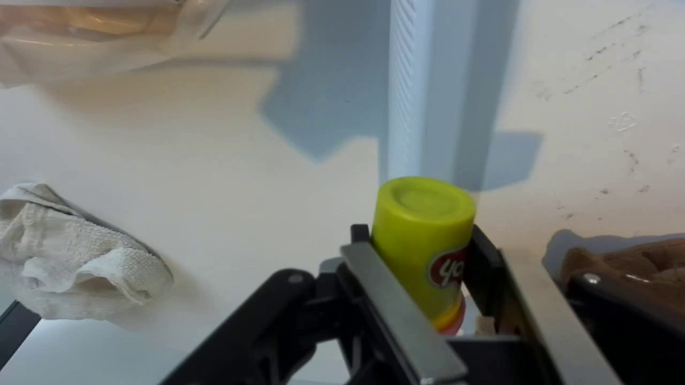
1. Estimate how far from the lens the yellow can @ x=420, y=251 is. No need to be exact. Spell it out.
six inches
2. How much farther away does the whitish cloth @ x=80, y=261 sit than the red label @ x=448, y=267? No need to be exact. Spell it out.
thirteen inches
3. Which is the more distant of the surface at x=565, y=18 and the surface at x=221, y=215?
the surface at x=221, y=215
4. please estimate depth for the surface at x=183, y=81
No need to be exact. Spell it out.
fourteen inches
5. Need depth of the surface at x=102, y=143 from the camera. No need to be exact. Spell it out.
sixteen inches
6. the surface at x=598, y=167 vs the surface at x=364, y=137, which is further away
the surface at x=364, y=137
